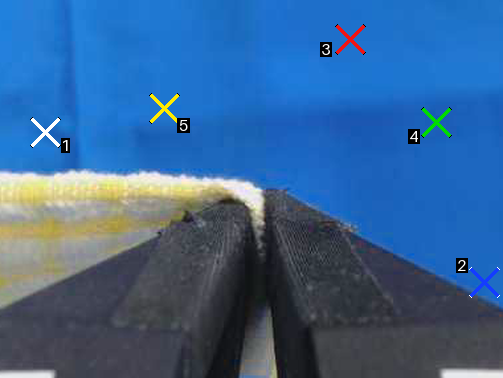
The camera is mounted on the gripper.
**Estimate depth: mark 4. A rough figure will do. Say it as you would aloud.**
Thirty-four centimetres.

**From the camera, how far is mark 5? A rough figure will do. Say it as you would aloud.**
Thirty-four centimetres.

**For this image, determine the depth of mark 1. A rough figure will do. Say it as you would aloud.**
Thirty-three centimetres.

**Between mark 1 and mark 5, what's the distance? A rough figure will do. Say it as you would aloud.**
Five centimetres.

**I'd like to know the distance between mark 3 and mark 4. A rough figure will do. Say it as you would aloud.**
Five centimetres.

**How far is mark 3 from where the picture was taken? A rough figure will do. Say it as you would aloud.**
Thirty-five centimetres.

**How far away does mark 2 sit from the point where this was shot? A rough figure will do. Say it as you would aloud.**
Thirty-one centimetres.

